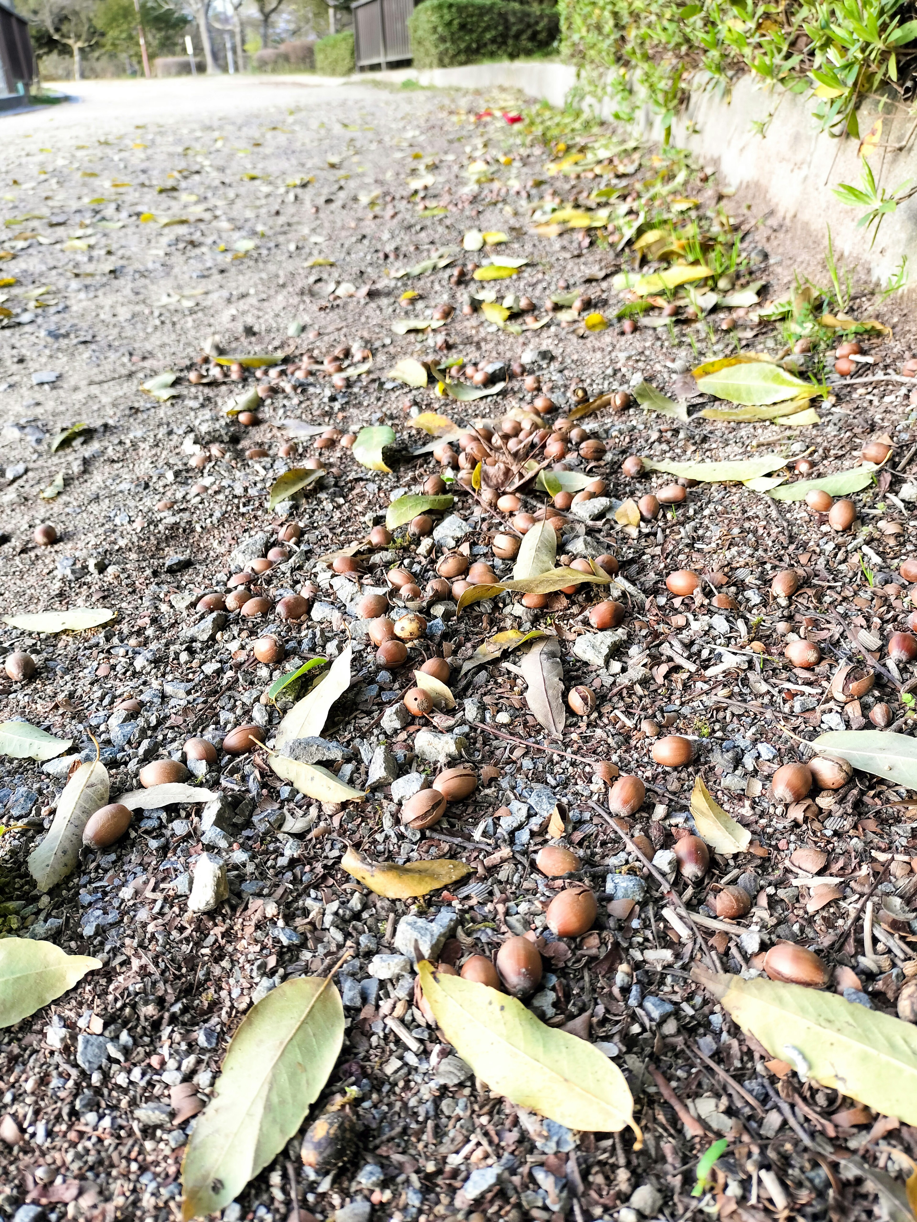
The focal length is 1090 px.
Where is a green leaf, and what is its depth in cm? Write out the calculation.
Pixel: (528, 1056)
Edges: (418, 970), (641, 1134)
Apparent span = √((641 - 418)² + (1134 - 970)²) = 277 px
True span ≈ 8.1 cm
Distance from the camera = focal length · true span / apparent span = 1090 · 8.1 / 277 = 31.9 cm
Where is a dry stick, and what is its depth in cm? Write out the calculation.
Pixel: (664, 885)
Edges: (596, 802), (722, 971)
Apparent span = √((722 - 596)² + (971 - 802)²) = 211 px
True span ≈ 7.1 cm
Distance from the camera = focal length · true span / apparent span = 1090 · 7.1 / 211 = 36.7 cm
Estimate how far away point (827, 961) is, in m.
0.340
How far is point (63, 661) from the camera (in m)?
0.491
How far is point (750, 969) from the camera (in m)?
0.340
